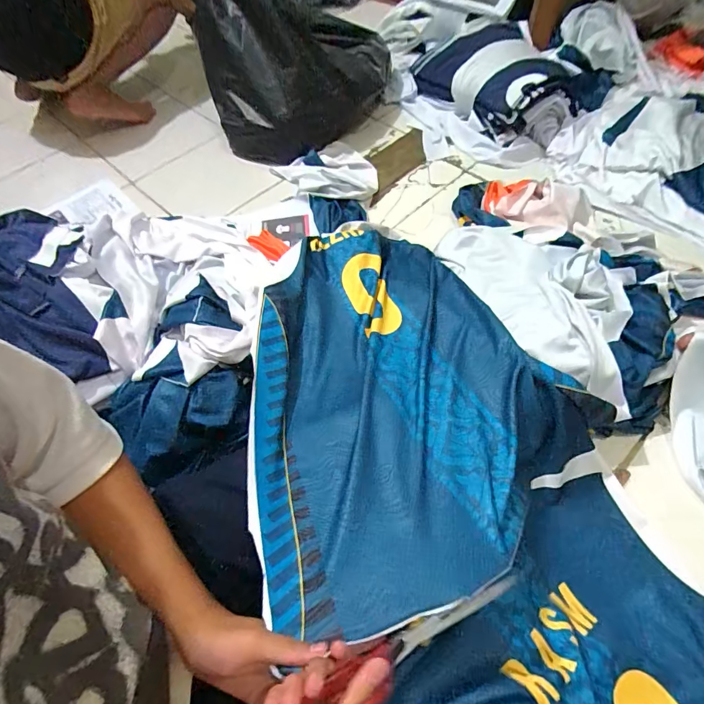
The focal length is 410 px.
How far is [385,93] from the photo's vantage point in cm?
115.1

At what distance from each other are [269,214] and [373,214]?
24.0 cm

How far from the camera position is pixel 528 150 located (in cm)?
100.7

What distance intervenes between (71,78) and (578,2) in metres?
1.35

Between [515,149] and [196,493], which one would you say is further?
[515,149]

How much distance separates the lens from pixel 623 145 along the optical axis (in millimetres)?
894

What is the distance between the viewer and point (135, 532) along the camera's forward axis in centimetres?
37.6

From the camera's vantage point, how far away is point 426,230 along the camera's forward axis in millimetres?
890

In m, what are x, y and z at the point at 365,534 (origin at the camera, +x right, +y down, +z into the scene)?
(0.014, 0.191, 0.427)

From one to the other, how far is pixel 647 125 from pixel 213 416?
108.0cm

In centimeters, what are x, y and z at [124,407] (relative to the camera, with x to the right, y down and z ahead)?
(-34.1, 8.3, 61.2)

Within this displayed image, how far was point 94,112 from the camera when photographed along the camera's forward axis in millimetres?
1190

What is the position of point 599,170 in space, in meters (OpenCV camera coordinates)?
(0.557, -0.409, 0.918)

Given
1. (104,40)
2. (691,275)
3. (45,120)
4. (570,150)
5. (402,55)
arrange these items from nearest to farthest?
(691,275), (570,150), (104,40), (45,120), (402,55)

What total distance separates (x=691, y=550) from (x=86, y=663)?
0.67 meters

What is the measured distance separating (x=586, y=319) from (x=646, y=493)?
25.7 cm

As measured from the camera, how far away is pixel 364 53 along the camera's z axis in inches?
43.28

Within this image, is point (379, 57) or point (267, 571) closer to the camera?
point (267, 571)

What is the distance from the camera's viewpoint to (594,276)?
0.62 metres

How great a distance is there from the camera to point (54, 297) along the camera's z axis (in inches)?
25.23

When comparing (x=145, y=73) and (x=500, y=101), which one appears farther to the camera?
(x=145, y=73)

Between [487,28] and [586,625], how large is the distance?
1.34 metres

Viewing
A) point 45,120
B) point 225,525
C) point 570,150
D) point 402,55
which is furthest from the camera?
point 402,55
